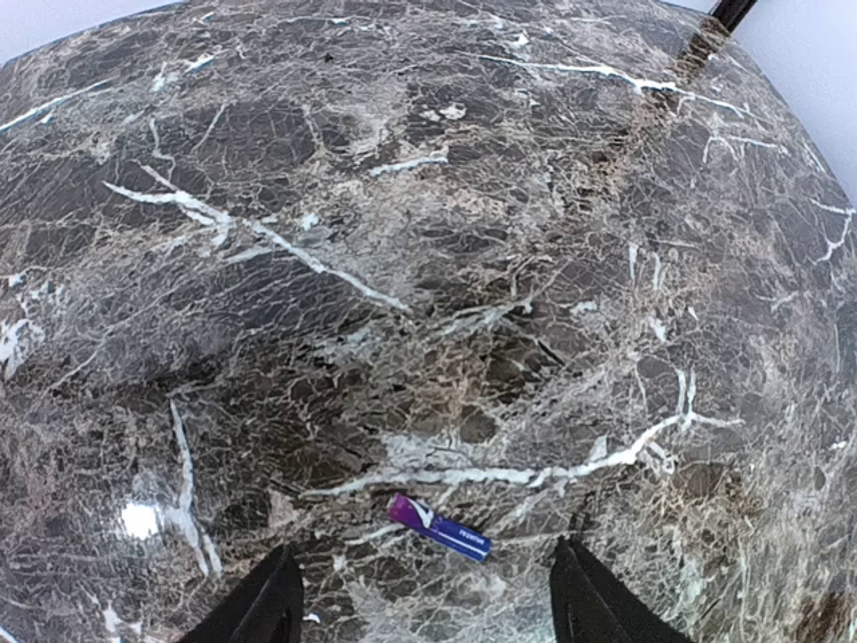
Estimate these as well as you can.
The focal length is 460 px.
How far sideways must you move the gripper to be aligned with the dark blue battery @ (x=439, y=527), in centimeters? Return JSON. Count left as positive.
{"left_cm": -0.6}

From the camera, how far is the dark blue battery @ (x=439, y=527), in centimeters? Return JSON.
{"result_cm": 16.5}

